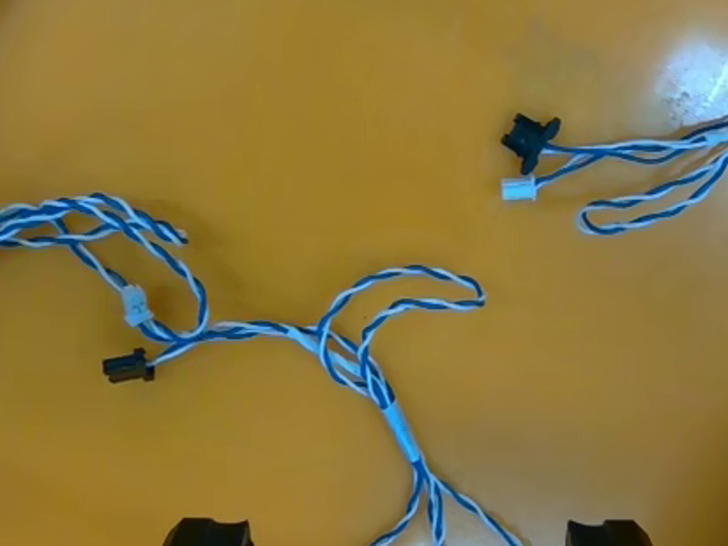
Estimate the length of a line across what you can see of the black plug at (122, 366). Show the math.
Real size ≈ 1.1 cm
Edge pixels: (102, 369), (150, 364)
Size in the image = √((150 - 102)² + (369 - 364)²) = 48 px
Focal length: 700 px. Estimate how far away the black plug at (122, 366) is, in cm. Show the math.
Distance from the camera = focal length × real size / size in the image = 700 × 1.1 / 48 = 16.0 cm
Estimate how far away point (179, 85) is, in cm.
16.1
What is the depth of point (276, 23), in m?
0.160
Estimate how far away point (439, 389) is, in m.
0.187
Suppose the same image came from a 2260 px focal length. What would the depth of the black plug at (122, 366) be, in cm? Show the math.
Distance from the camera = focal length × real size / size in the image = 2260 × 1.1 / 48 = 51.8 cm
